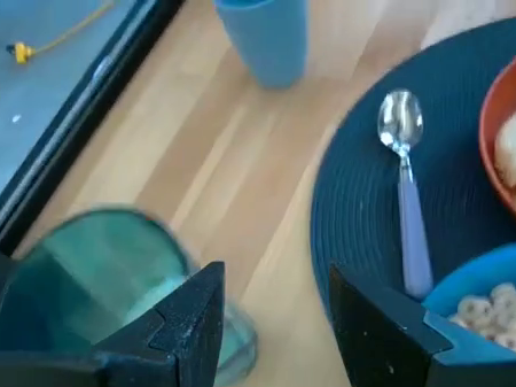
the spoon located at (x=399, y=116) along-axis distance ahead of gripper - 20 cm.
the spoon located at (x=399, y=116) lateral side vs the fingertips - Right.
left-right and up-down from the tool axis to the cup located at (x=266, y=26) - 1 cm right, 9 cm up.
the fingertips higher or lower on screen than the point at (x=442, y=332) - Higher.
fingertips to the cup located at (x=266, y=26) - 24 cm.
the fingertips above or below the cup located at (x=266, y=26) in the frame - Below.
